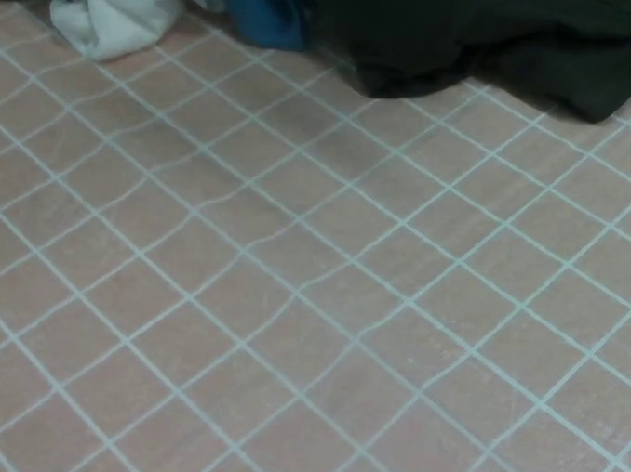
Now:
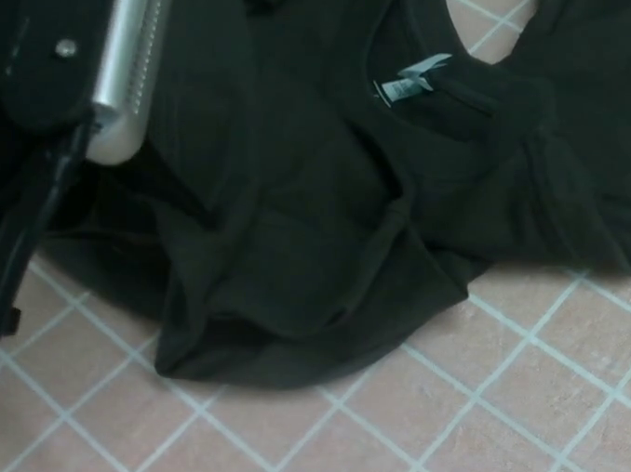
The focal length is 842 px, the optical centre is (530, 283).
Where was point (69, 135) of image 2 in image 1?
moved
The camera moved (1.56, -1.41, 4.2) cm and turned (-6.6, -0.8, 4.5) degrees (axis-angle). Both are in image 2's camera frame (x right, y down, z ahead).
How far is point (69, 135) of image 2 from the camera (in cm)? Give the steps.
Match in image 1: it moved, so can't triangulate
Depth ≈ 25.6 cm
